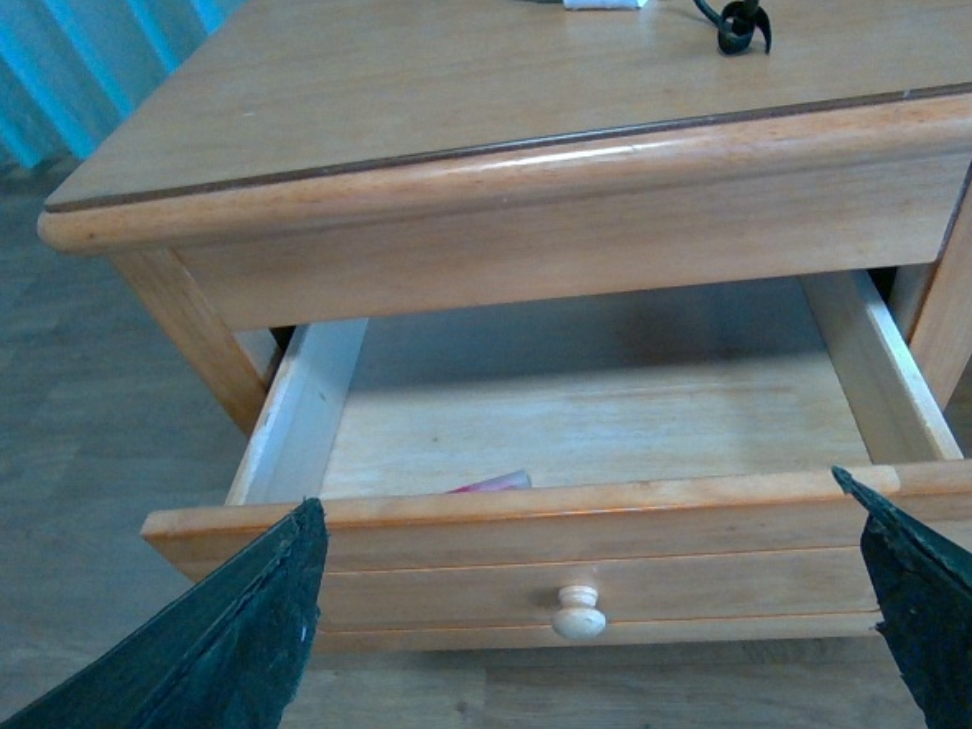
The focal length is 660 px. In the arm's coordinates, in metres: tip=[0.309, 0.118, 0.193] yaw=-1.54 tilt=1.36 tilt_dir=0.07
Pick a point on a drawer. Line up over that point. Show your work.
Drawer: at (678, 420)
Where the gripper would land: (608, 643)
Error right in the image ~ 0.045 m
Error up in the image ~ 0.229 m
Image right, in the arm's axes = (cos(yaw), sin(yaw)) = (cos(-1.54), sin(-1.54)) = (0.031, -1.000)
Image up, in the arm's axes = (-sin(yaw), cos(yaw)) = (1.000, 0.031)
Move = error right * image right + error up * image up = 0.045 * (0.031, -1.000) + 0.229 * (1.000, 0.031) = (0.230, -0.038) m
New position = tip + move = (0.309, 0.118) + (0.230, -0.038) = (0.539, 0.080) m
Distance to move = sqrt(0.230**2 + (-0.038)**2) = 0.233 m
Lined up already (within 0.02 m)? 0.233 >= 0.02, so no
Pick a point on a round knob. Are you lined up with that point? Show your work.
Round knob: at (579, 621)
Where the gripper would land: (608, 643)
Error right in the image ~ -0.021 m
Error up in the image ~ 0.082 m
Image right, in the arm's axes = (cos(yaw), sin(yaw)) = (cos(-1.54), sin(-1.54)) = (0.031, -1.000)
Image up, in the arm's axes = (-sin(yaw), cos(yaw)) = (1.000, 0.031)
Move = error right * image right + error up * image up = -0.021 * (0.031, -1.000) + 0.082 * (1.000, 0.031) = (0.081, 0.024) m
New position = tip + move = (0.309, 0.118) + (0.081, 0.024) = (0.390, 0.142) m
Distance to move = sqrt(0.081**2 + 0.024**2) = 0.084 m
Lined up (within 0.02 m)? 0.084 >= 0.02, so no
